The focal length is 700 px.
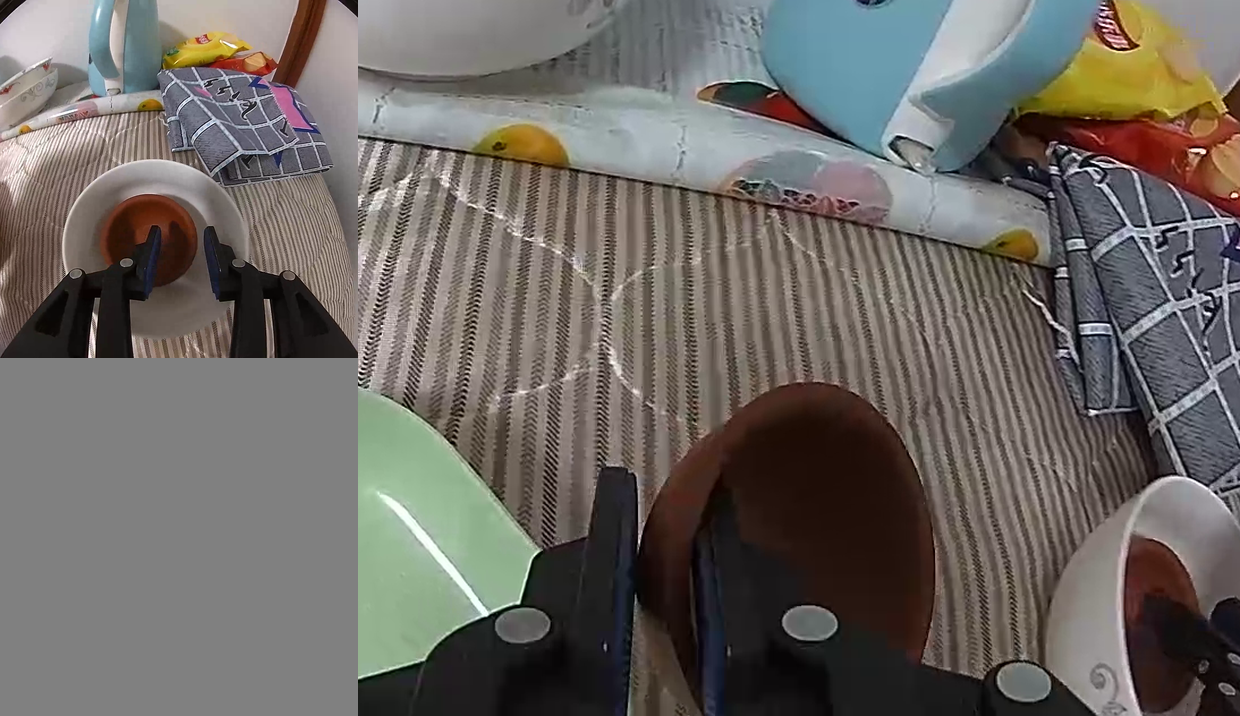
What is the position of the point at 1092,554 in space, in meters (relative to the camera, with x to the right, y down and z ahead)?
(0.109, 0.071, 0.232)

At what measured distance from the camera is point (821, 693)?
72 mm

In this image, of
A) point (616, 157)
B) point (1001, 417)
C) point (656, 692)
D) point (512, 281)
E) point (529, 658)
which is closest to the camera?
point (529, 658)

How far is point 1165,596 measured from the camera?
249 mm

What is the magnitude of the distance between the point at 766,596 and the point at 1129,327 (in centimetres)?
28.7

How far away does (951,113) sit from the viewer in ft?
0.999

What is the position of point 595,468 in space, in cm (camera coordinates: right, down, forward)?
(-6.3, 3.5, 21.1)

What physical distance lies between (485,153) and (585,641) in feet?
0.737

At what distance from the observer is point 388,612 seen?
0.146 meters

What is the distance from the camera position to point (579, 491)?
0.205 meters

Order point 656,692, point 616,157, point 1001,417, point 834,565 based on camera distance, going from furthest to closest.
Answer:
1. point 1001,417
2. point 616,157
3. point 656,692
4. point 834,565

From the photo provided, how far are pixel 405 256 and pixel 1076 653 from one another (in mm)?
272

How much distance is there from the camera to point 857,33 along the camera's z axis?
1.009 feet

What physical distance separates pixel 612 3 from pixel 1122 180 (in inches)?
10.65

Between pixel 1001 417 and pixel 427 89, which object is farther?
pixel 1001 417

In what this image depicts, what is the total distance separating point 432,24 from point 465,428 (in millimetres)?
140

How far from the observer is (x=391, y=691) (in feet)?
0.208

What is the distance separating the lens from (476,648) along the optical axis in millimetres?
68

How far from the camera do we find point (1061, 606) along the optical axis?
0.770ft

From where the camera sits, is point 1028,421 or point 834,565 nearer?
point 834,565

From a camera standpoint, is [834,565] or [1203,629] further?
[1203,629]

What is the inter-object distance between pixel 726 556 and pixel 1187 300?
1.186 feet

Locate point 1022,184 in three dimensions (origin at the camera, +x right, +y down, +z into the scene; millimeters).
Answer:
(131, -95, 378)
